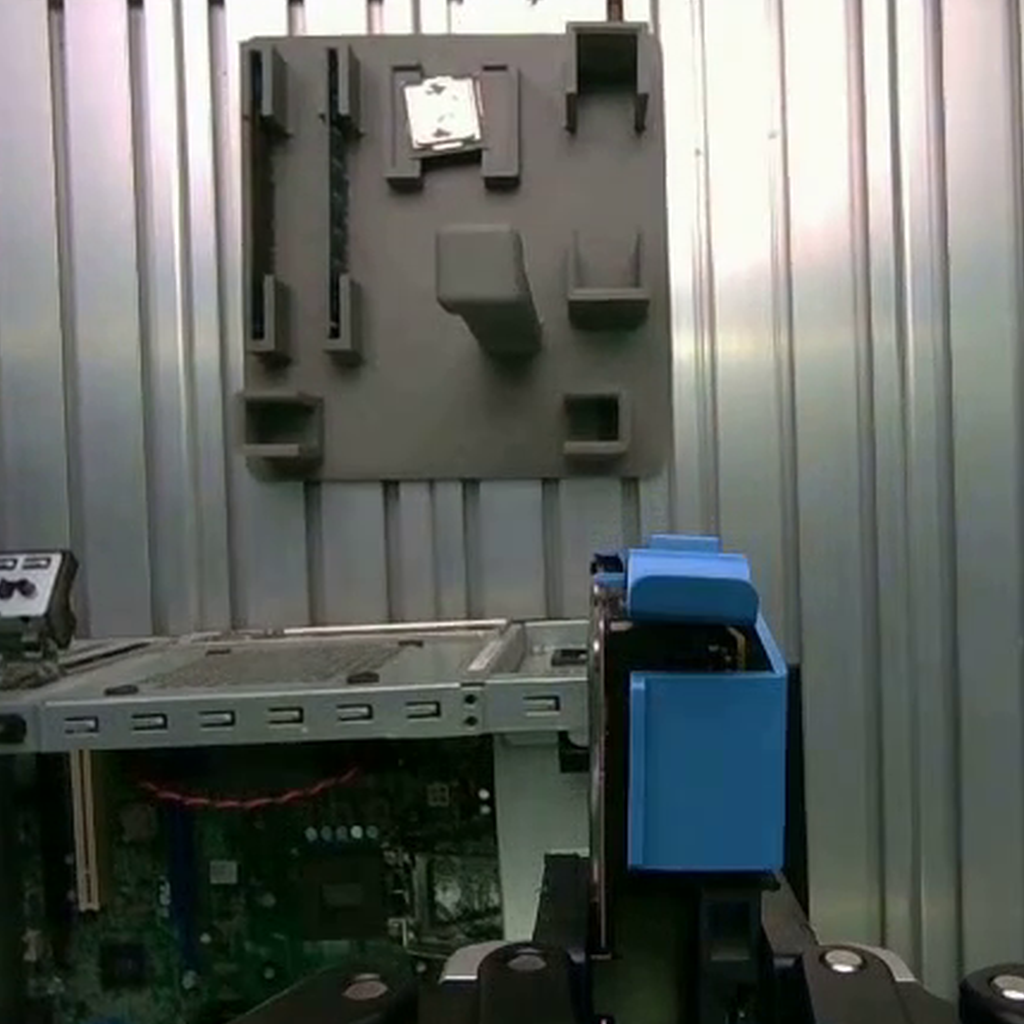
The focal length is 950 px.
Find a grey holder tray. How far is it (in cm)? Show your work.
Pixel: (457, 192)
Opposite edges: (454, 36), (454, 476)
Size in pixels = 476 - 36 = 440 px
Actual size ≈ 21.6 cm
Distance = focal length * actual size / size in pixels = 950 * 21.6 / 440 = 46.6 cm
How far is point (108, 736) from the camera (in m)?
0.300
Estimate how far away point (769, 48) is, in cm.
47.3
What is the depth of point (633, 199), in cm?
46.6
